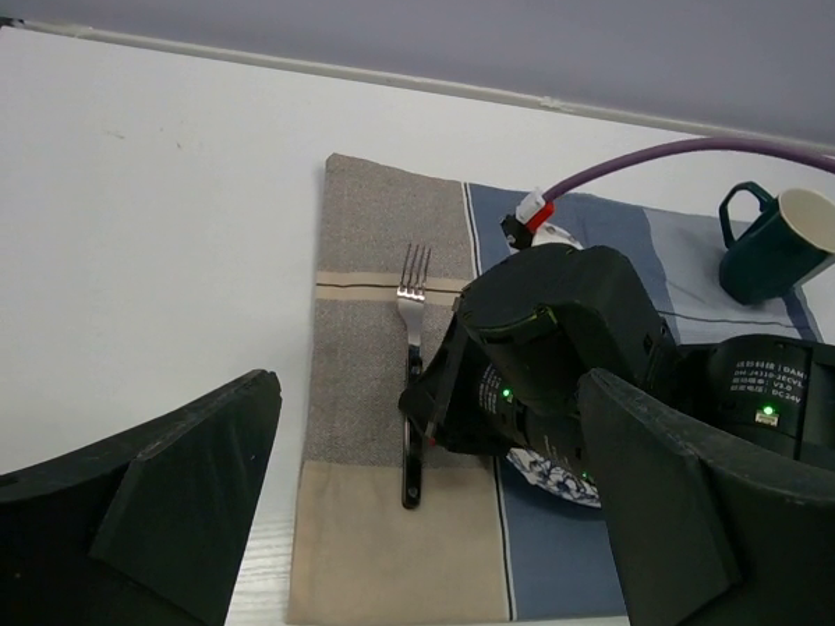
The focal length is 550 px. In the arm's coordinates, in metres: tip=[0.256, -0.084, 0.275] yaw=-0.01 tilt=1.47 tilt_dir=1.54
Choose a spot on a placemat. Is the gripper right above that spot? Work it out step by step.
Placemat: at (491, 548)
Spot straight below the gripper: (351, 554)
Offset right in the picture ≈ 0.099 m
Offset up in the picture ≈ 0.007 m
Picture right, in the arm's axes = (cos(yaw), sin(yaw)) = (cos(-0.01), sin(-0.01)) = (1.000, -0.010)
Picture up, in the arm's axes = (-sin(yaw), cos(yaw)) = (0.010, 1.000)
Move = offset right · picture right + offset up · picture up = 0.099 · (1.000, -0.010) + 0.007 · (0.010, 1.000) = (0.099, 0.006) m
Goal = tip + move = (0.256, -0.084) + (0.099, 0.006) = (0.355, -0.078) m
Length of the move = √(0.099² + 0.006²) = 0.099 m
Lined up (within 0.02 m)? 0.099 ≥ 0.02, so no
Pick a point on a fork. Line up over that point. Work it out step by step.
Fork: at (410, 290)
Spot straight below the gripper: (351, 554)
Offset right in the picture ≈ 0.031 m
Offset up in the picture ≈ 0.219 m
Picture right, in the arm's axes = (cos(yaw), sin(yaw)) = (cos(-0.01), sin(-0.01)) = (1.000, -0.010)
Picture up, in the arm's axes = (-sin(yaw), cos(yaw)) = (0.010, 1.000)
Move = offset right · picture right + offset up · picture up = 0.031 · (1.000, -0.010) + 0.219 · (0.010, 1.000) = (0.033, 0.219) m
Goal = tip + move = (0.256, -0.084) + (0.033, 0.219) = (0.289, 0.135) m
Length of the move = √(0.033² + 0.219²) = 0.221 m
Lined up before moving (within 0.02 m)? 0.221 ≥ 0.02, so no
